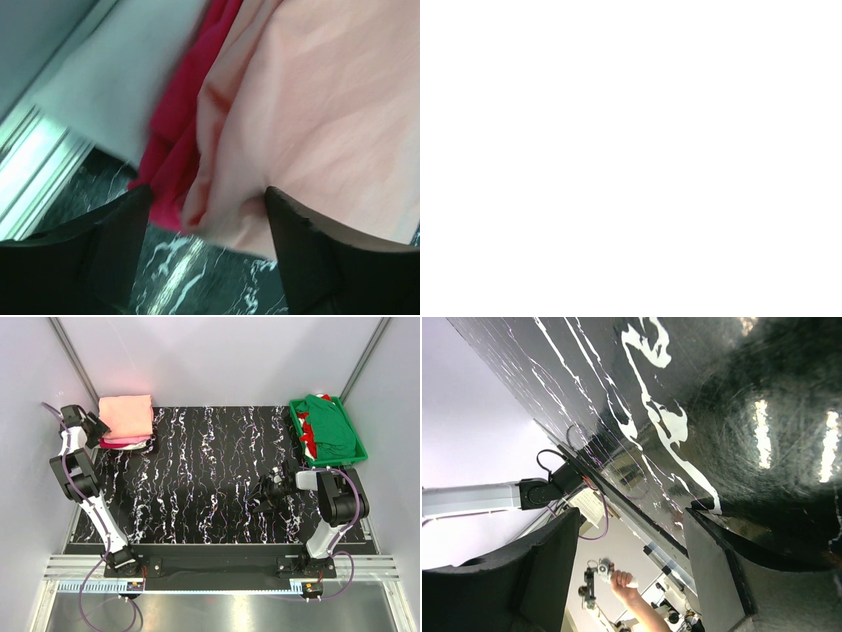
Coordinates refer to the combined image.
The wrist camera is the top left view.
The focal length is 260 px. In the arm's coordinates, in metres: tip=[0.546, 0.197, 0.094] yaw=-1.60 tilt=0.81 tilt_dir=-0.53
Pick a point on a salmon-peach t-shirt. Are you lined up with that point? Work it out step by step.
Salmon-peach t-shirt: pixel (315, 112)
Where the gripper would land, going straight down: (207, 192)
Error right in the image ≈ 0.064 m
Error up in the image ≈ 0.047 m
Image right, in the arm's axes = (cos(yaw), sin(yaw)) = (cos(-1.60), sin(-1.60)) = (-0.029, -1.000)
Image up, in the arm's axes = (-sin(yaw), cos(yaw)) = (1.000, -0.029)
Move = error right × image right + error up × image up = 0.064 × (-0.029, -1.000) + 0.047 × (1.000, -0.029) = (0.045, -0.065) m
Goal = tip + move = (0.546, 0.197) + (0.045, -0.065) = (0.591, 0.132) m
Length of the move = √(0.045² + (-0.065)²) = 0.079 m
Lined up (within 0.02 m)? 0.079 ≥ 0.02, so no
